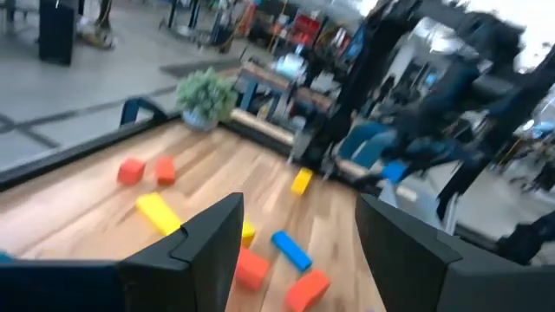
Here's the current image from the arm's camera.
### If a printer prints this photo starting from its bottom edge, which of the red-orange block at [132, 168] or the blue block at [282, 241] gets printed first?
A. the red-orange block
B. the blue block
B. the blue block

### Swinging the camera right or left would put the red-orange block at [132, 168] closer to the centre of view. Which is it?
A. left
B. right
A. left

